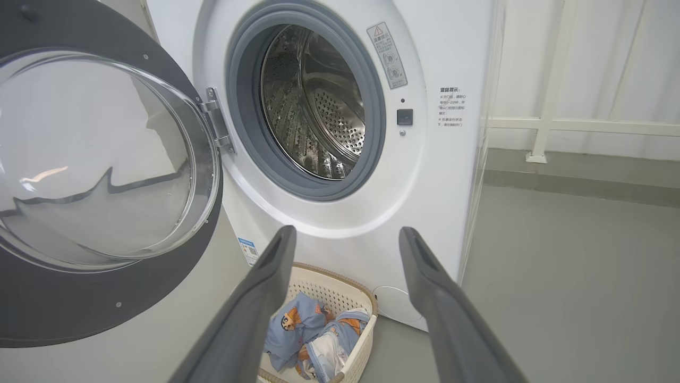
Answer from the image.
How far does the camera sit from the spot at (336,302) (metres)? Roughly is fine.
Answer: Its depth is about 0.60 m.
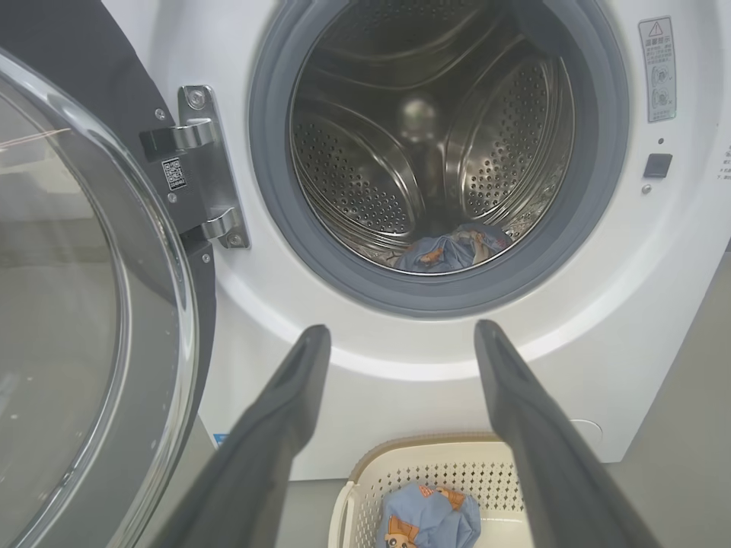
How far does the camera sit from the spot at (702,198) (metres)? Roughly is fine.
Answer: Its depth is about 0.31 m.
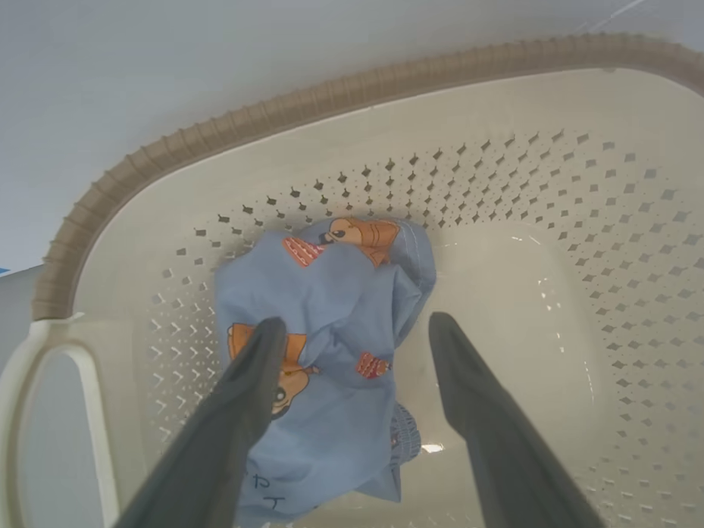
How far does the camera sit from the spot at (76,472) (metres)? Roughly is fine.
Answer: Its depth is about 0.27 m.
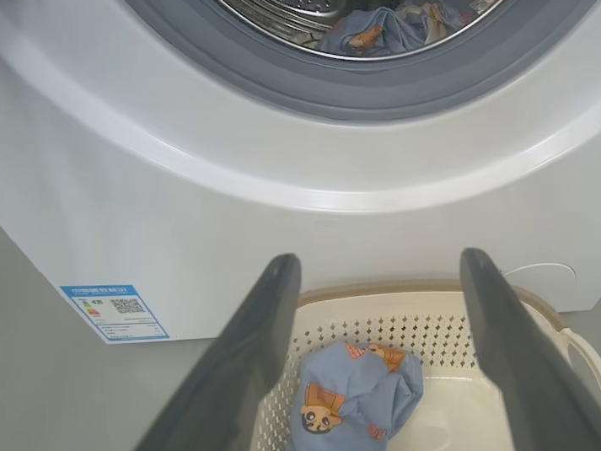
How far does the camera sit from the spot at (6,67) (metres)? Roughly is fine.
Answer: Its depth is about 0.28 m.
